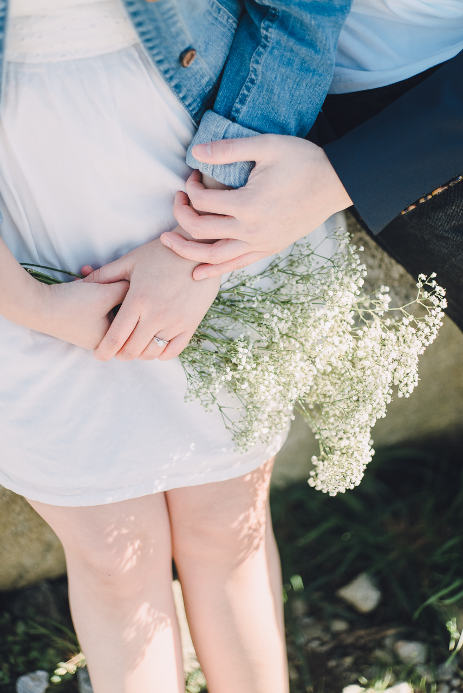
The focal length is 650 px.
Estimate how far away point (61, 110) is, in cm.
59.7
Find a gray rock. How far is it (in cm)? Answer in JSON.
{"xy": [361, 594], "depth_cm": 100.0}
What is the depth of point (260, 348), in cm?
71.9
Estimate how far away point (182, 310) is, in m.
0.658
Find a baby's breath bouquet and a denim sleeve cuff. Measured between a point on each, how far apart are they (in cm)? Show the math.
Baby's breath bouquet: pixel (308, 354), depth: about 69.3 cm
Denim sleeve cuff: pixel (215, 133), depth: about 62.8 cm
Difference across the image: about 23.4 cm
Depth difference = 69.3 - 62.8 = 6.5 cm
Total distance = sqrt(difference across the image^2 + depth difference^2) = sqrt(23.4^2 + 6.5^2) = 24.3 cm
